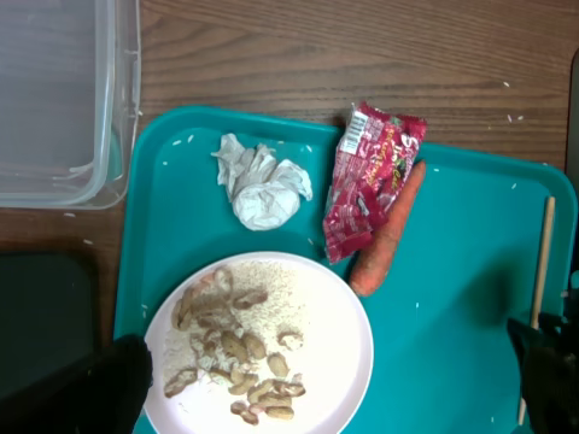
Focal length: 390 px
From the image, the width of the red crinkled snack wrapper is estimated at 0.06 m.
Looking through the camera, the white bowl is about 0.32 m away.
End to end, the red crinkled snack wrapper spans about 0.13 m.
